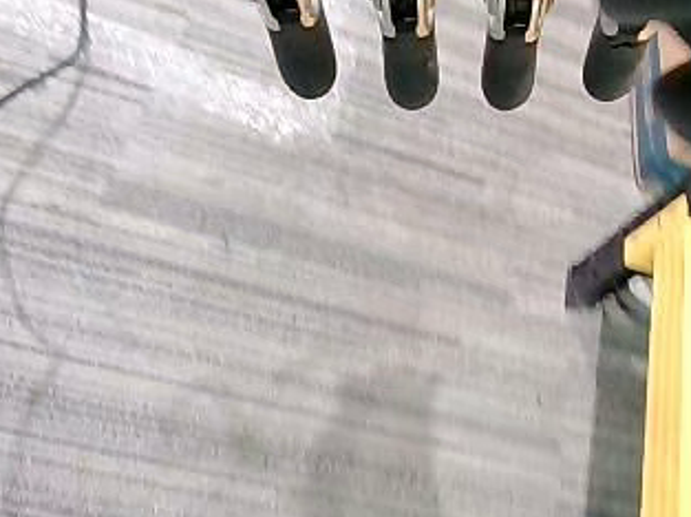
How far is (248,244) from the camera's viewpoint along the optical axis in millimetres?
650

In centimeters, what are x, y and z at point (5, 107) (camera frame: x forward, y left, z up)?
(67.8, 30.4, 14.2)

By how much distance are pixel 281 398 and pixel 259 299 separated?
9.1cm

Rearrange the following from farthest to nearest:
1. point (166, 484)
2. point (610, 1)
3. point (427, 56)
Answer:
point (166, 484), point (427, 56), point (610, 1)

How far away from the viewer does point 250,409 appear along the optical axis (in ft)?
1.96

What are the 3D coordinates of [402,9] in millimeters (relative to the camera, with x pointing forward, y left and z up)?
(175, -15, 67)

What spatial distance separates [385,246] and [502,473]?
0.778 ft

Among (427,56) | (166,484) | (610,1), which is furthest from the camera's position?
(166,484)

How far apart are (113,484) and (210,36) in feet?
1.42

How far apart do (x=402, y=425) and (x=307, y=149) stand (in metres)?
0.29

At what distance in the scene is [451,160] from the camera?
0.71 m

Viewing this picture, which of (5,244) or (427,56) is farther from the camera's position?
(5,244)

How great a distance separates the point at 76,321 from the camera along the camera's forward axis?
61.8 centimetres

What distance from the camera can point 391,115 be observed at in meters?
0.72

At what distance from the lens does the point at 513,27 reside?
0.522ft

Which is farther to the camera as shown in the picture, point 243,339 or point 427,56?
point 243,339

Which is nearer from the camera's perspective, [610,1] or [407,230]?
[610,1]

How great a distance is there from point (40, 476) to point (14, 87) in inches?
13.78

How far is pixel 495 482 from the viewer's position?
59.9 centimetres

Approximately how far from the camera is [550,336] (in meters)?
0.65

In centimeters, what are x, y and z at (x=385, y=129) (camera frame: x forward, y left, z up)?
(71.4, -4.3, 14.0)

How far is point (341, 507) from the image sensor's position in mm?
578

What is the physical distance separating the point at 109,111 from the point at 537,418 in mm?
500
